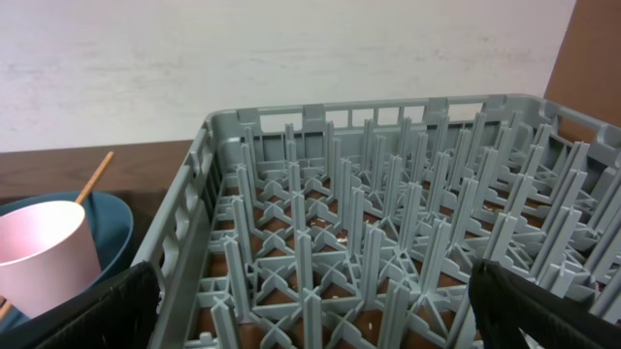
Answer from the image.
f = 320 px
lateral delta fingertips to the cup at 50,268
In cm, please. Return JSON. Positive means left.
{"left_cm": 19.1}
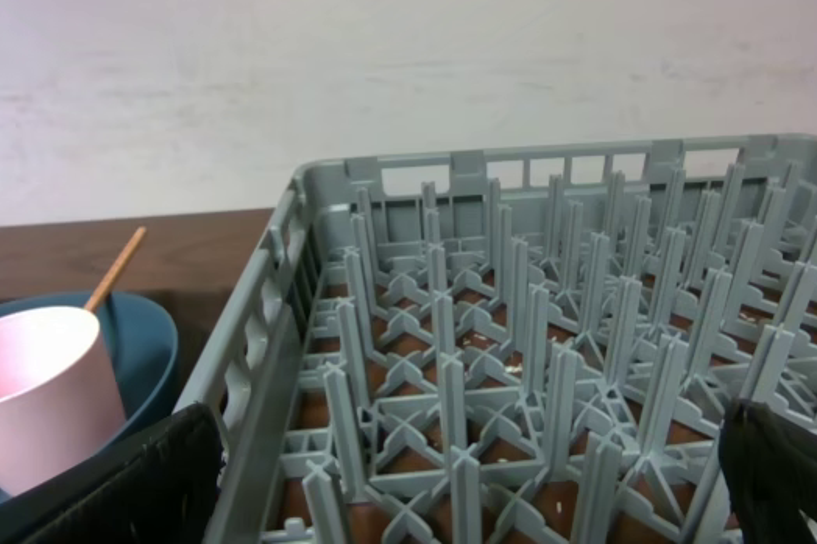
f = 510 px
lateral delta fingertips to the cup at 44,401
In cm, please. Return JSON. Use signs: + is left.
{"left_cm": 18.9}
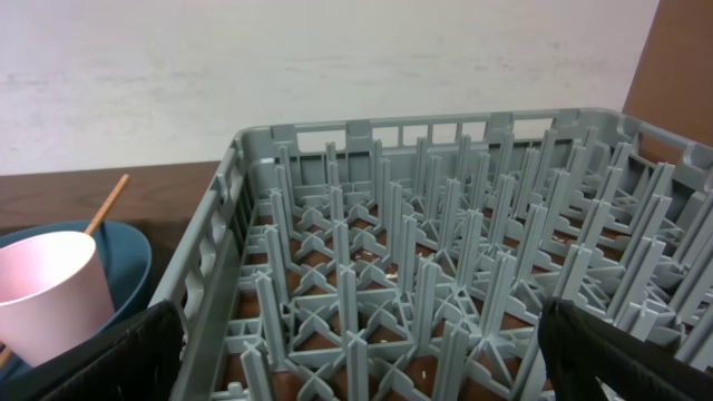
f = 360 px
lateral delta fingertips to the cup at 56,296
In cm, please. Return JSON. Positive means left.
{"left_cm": 18.8}
